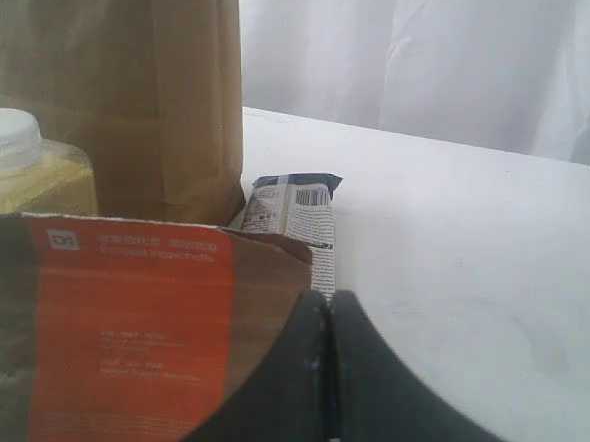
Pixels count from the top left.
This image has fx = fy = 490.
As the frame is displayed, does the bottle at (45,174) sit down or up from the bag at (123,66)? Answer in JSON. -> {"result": "down"}
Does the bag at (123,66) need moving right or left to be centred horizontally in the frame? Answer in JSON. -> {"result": "right"}
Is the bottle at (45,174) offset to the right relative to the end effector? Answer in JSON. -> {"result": false}
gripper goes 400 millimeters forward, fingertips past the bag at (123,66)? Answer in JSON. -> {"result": true}
